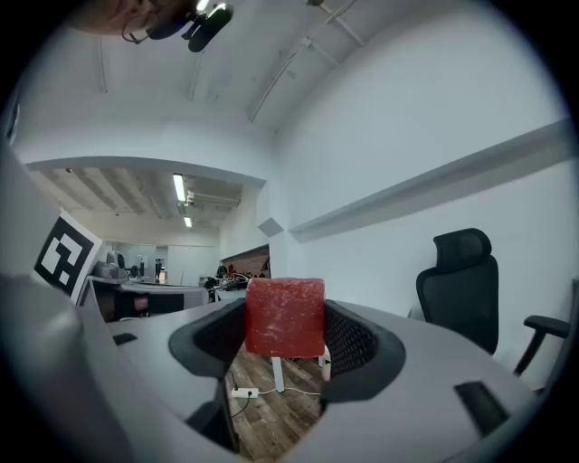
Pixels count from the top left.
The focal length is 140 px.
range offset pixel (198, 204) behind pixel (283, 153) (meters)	1.68
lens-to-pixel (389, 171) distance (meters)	0.66
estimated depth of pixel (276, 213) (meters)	1.47
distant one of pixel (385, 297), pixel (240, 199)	pixel (240, 199)
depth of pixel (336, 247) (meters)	1.13
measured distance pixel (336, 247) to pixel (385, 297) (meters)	0.54
